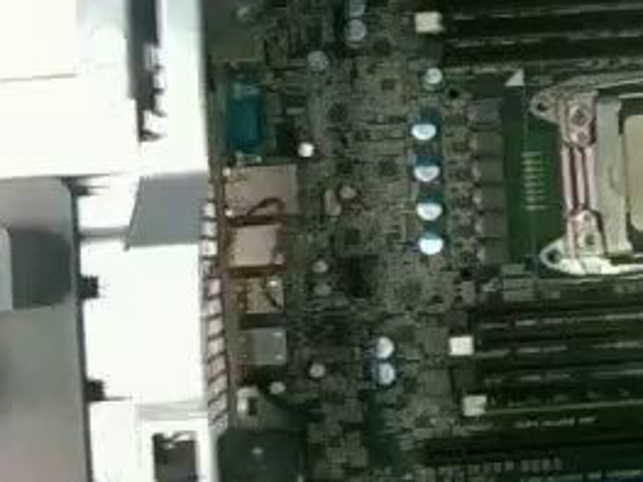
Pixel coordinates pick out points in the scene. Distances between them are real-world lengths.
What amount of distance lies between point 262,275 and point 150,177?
0.399 feet

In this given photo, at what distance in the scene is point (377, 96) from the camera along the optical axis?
0.356 metres

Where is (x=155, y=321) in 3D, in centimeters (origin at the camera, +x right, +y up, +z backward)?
(-3.5, -1.7, -20.9)

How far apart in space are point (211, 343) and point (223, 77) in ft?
0.506

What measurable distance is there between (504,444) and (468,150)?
10.8 centimetres

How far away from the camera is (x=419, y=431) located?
355 mm

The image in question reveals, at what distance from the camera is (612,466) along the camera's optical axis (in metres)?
0.350

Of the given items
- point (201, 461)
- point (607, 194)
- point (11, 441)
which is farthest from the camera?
point (11, 441)

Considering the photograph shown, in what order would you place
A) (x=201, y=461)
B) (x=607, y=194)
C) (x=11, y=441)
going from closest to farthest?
1. (x=201, y=461)
2. (x=607, y=194)
3. (x=11, y=441)

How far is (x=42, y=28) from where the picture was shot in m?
0.382

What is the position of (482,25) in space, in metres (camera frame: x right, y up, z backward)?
(0.060, 0.079, -0.352)

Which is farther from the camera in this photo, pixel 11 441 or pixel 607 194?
pixel 11 441

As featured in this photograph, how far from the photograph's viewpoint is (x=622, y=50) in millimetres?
349

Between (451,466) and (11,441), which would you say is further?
(11,441)

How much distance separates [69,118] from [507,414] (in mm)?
201

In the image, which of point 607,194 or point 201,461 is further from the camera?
point 607,194

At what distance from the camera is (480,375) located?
351 millimetres

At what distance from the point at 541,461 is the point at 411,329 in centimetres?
6.8

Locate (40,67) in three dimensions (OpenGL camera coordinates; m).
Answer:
(-0.108, 0.067, -0.382)

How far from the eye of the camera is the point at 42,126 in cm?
38.2

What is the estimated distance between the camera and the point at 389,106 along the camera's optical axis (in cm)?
35.6

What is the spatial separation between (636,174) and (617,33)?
0.054m

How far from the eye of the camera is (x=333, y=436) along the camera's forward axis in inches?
14.07
